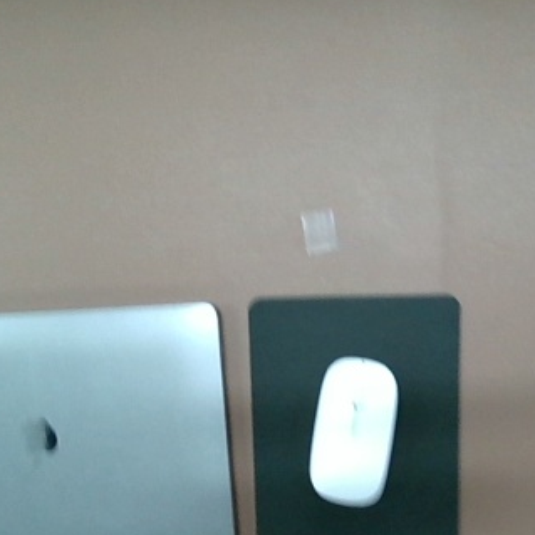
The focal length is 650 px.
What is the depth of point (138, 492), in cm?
52.6
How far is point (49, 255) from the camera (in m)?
0.512
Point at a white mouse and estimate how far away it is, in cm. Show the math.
Location: (358, 391)
Opposite edges: (342, 503), (366, 359)
Size in the image = √((366 - 342)² + (503 - 359)²) = 146 px
Physical size ≈ 11.5 cm
Distance = focal length × physical size / size in the image = 650 × 11.5 / 146 = 51.2 cm
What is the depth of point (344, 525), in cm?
52.3
